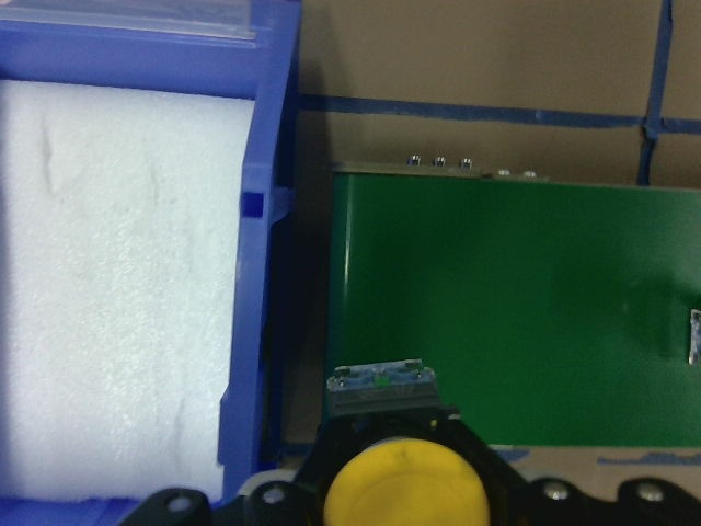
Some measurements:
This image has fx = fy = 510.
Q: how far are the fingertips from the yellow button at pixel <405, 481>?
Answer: About 43 millimeters.
